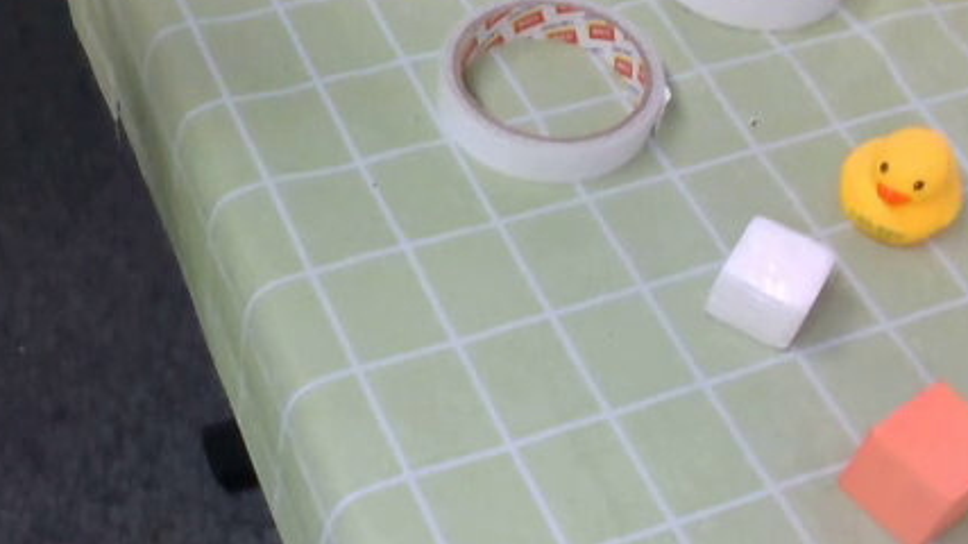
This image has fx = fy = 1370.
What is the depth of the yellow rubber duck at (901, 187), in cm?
53.8
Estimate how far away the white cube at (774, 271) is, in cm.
50.2
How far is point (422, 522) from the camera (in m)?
0.479
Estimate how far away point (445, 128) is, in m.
0.577
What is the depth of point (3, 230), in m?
1.396
